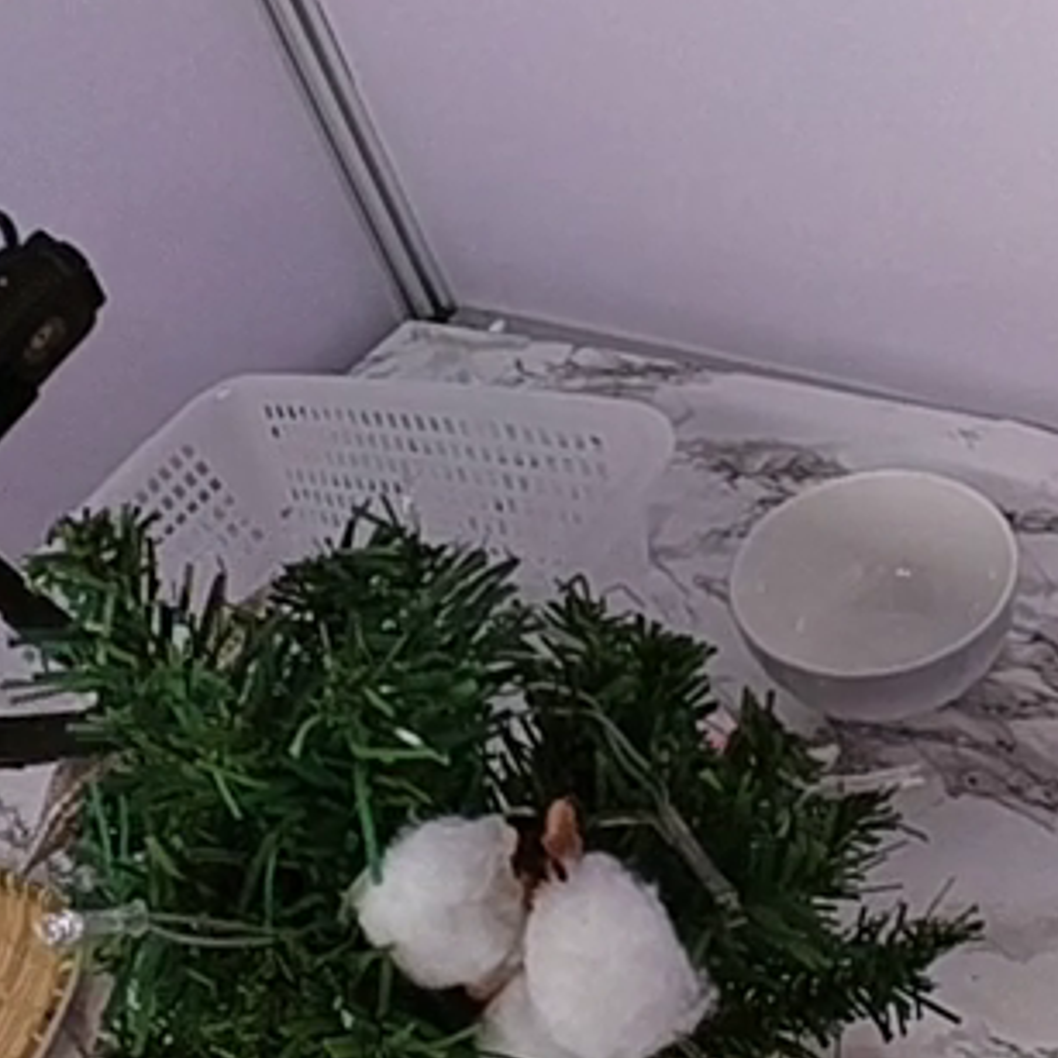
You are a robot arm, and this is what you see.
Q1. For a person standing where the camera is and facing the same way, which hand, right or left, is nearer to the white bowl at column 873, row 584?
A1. Right

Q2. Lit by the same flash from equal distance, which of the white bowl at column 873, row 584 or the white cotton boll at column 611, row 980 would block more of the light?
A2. The white bowl

